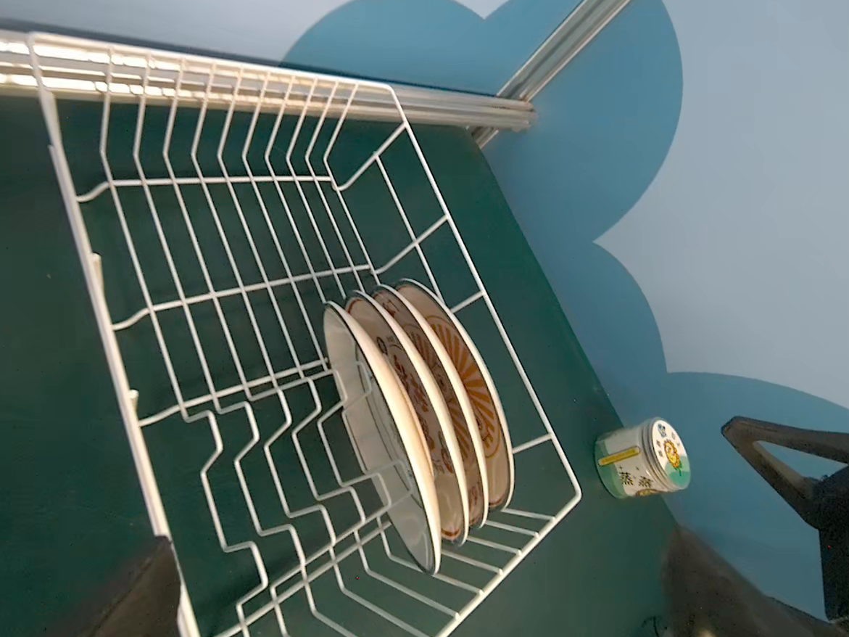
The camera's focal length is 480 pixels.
Operator: Destination is the small jar. Moving the plate @ (446, 327) there: closer to the camera or farther from the camera?
Robot: farther
Operator: What horizontal direction, left or right, takes the small jar to the plate @ (446, 327) in this picture?
Robot: left
Operator: Considering only the image's vertical axis, to reach the plate @ (446, 327), which way does the small jar need to move?
Robot: up
